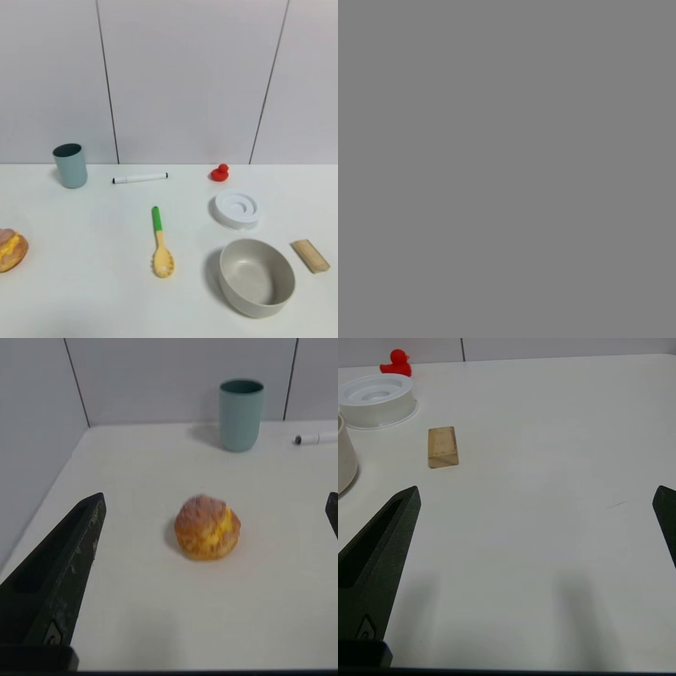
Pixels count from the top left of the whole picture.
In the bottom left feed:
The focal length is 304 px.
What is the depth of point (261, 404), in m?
0.48
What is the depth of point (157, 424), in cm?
61.9
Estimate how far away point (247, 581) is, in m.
0.34
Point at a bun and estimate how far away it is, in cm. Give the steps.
Position in the image: (206, 533)
Edges: (175, 519), (238, 540)
Apparent span = √((238 - 175)² + (540 - 519)²) = 66 px
True span ≈ 7.7 cm
Distance from the camera = focal length × true span / apparent span = 304 × 7.7 / 66 = 35.5 cm
